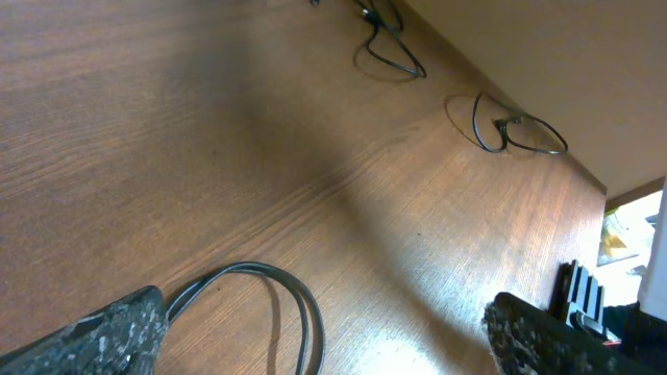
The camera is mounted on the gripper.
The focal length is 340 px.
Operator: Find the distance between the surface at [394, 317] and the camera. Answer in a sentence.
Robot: It's 36.3 centimetres away.
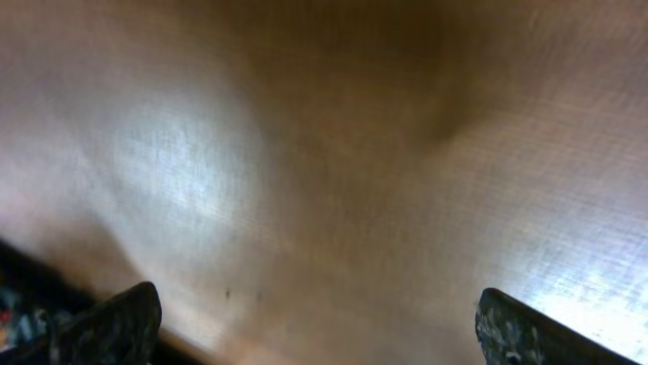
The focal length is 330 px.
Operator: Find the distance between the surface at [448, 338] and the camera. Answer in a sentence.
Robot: It's 16.9 centimetres away.
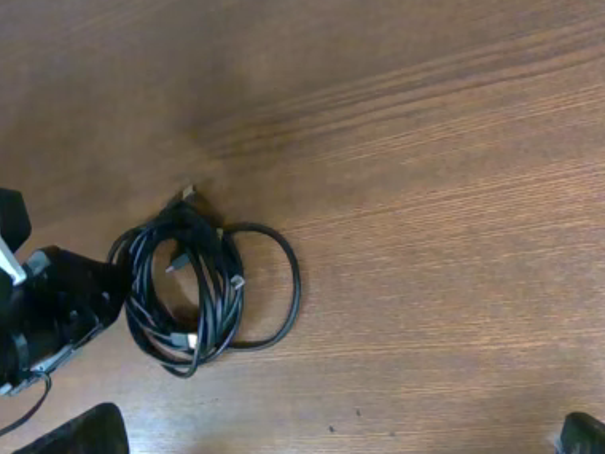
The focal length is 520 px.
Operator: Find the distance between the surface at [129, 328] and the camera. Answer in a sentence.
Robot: It's 47.5 centimetres away.
